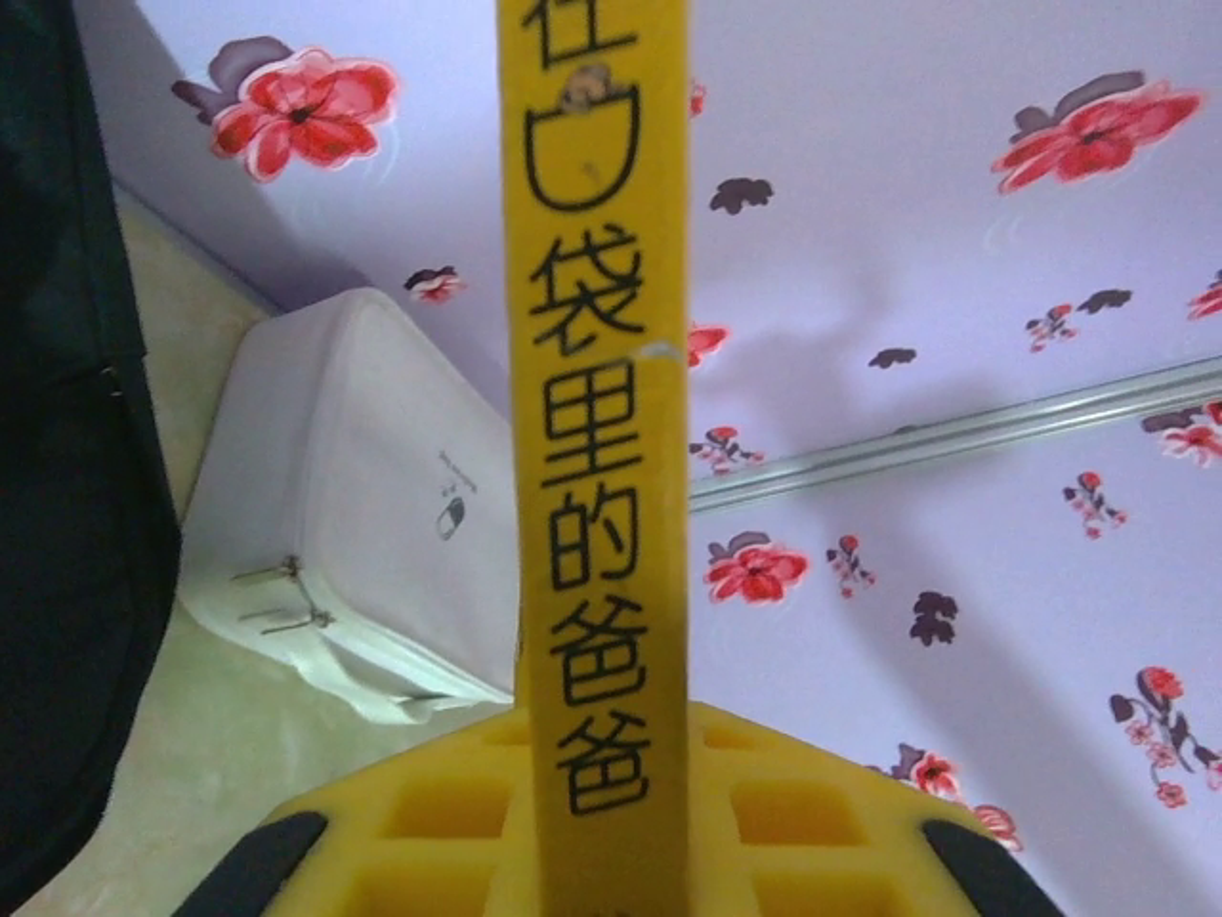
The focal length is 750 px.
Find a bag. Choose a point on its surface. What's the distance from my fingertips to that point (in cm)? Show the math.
Where the fingertips would meet: pixel (619, 692), depth ≈ 9.5 cm
Bag: pixel (58, 478), depth ≈ 29.2 cm
Ahead = object depth − fingertip depth = 29.2 − 9.5 = 19.7 cm
Right of the fingertips ≈ -21.9 cm
Down from the fingertips ≈ -2.2 cm
Straight-line distance = √(ahead² + right² + down²) = √(19.7² + (-21.9)² + (-2.2)²) = 29.5 cm
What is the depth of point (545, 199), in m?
0.05
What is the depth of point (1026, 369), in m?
0.73
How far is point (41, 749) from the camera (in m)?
0.27
